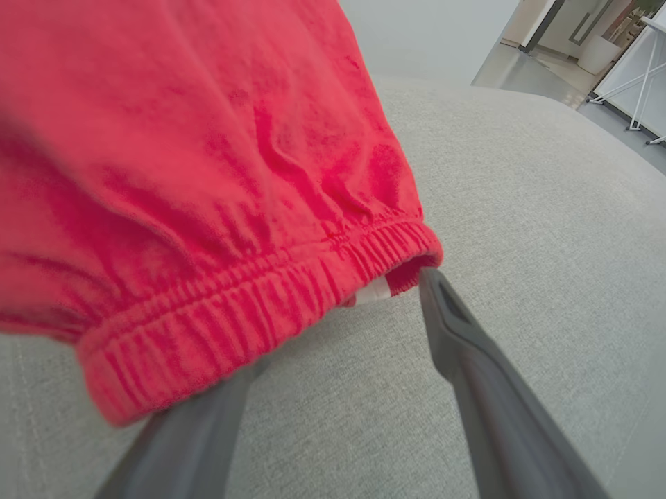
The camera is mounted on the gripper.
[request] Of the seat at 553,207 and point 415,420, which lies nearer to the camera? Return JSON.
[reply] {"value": "point 415,420"}
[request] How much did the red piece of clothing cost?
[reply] Can't tell; no price is visible.
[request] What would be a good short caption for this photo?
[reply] Gripper reaching for a red garment's elastic edge
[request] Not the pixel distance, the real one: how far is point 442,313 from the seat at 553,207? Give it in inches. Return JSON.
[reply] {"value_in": 13.4}
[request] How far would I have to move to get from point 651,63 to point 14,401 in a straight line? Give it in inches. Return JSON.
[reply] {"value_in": 161.5}
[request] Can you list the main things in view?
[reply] Red garment, grey fabric surface, gripper fingers, white stand legs, white planter
